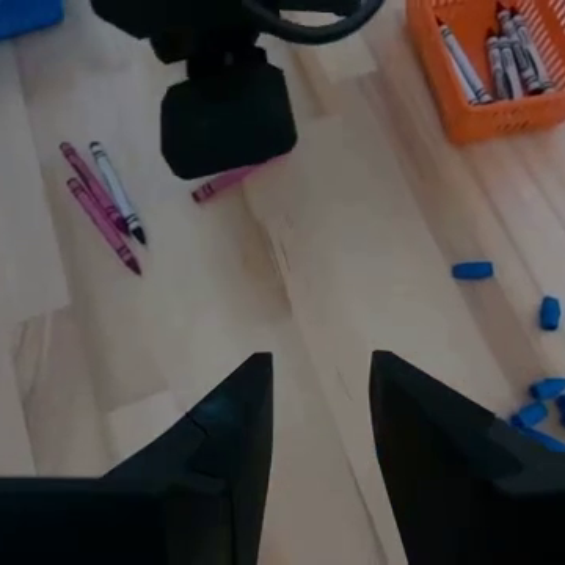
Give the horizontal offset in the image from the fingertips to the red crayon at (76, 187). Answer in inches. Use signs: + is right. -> -6.0
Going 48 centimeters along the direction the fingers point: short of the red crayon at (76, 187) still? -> nope
